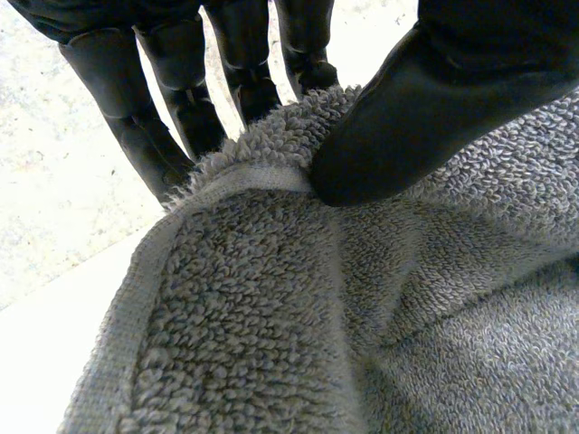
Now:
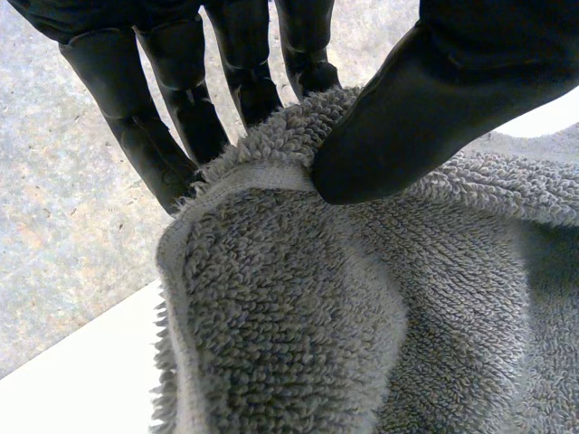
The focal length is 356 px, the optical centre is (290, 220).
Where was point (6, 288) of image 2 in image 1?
[2, 227]
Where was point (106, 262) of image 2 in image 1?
[98, 206]
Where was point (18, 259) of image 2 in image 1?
[13, 199]
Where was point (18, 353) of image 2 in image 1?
[15, 289]
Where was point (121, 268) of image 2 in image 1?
[113, 212]
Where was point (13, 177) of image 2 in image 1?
[5, 118]
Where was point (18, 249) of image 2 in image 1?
[12, 189]
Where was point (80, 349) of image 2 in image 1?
[75, 285]
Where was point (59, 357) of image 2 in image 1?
[55, 292]
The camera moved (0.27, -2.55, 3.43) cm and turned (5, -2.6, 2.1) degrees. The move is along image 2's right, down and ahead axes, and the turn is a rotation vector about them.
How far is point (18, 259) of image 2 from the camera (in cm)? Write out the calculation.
In image 1: (13, 199)
Lens distortion: small
Without the rotation = (13, 199) rotated by (-5, 2.6, -2.1) degrees = (38, 240)
Disparity in x = 38 - 18 = 20 px
Pixels from centre = 38 - 290 = -252 px
Depth = (focal length × move right - pixels from centre × move ahead) / disparity = (356 × 0.27 - (-252) × 3.43) / 20 = (96.12 - (-864.36)) / 20 = 960.48 / 20 = 48.0 cm
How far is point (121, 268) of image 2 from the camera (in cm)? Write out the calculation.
In image 1: (113, 212)
Lens distortion: small
Without the rotation = (113, 212) rotated by (-5, 2.6, -2.1) degrees = (133, 249)
Disparity in y = 249 - 268 = -19 px
Pixels from centre = 249 - 220 = 29 px
Depth = (focal length × move down - pixels from centre × move ahead) / disparity = (356 × (-2.55) - 29 × 3.43) / (-19) = (-907.8 - 99.47) / (-19) = -1007.27 / (-19) = 53.0 cm
